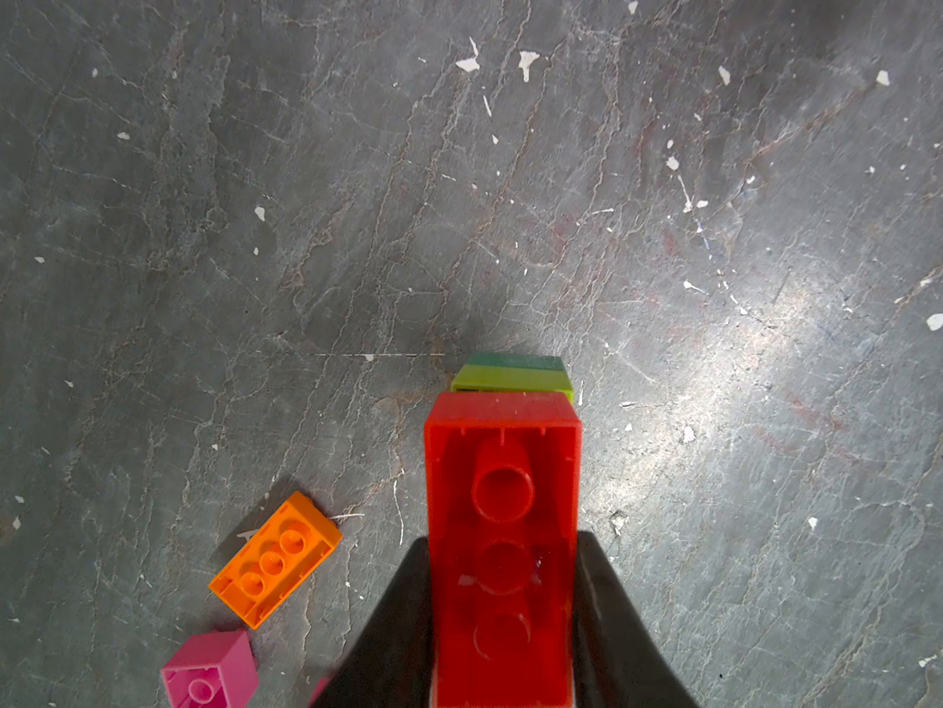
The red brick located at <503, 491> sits 0.029 m from the gripper's fingertips.
